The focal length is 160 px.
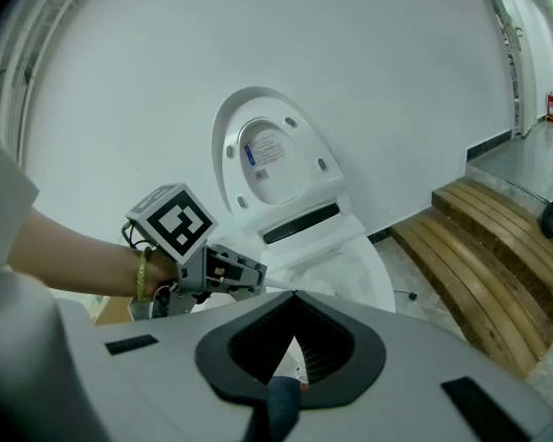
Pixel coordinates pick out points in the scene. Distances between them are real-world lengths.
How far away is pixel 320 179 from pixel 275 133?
243 mm

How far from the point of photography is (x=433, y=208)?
71.3 centimetres

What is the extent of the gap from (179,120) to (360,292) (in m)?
1.020

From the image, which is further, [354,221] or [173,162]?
[173,162]

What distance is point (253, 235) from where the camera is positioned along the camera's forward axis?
570 millimetres

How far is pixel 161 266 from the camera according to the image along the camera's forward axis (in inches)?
6.24

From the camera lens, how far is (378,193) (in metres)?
0.724

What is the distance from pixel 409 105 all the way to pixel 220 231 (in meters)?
1.180

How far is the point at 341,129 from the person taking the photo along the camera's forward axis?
0.575 meters

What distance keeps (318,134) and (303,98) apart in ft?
0.694

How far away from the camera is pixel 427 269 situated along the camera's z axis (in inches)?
21.19

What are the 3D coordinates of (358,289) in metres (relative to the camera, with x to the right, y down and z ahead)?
(0.297, 0.260, 0.506)

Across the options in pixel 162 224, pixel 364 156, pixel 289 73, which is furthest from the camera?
pixel 364 156

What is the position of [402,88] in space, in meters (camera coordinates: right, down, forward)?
(0.555, -0.609, 0.434)

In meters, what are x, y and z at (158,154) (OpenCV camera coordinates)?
(-0.582, -0.316, 0.641)

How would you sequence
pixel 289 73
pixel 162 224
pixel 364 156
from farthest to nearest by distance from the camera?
pixel 364 156 → pixel 289 73 → pixel 162 224

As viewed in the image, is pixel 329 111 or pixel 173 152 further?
pixel 173 152

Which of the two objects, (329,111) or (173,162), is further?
(173,162)

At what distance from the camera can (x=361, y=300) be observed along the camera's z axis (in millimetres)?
473

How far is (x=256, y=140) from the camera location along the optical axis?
54.2 cm

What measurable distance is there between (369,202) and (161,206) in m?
0.877

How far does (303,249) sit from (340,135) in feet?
1.676

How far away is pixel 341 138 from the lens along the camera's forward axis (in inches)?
23.49
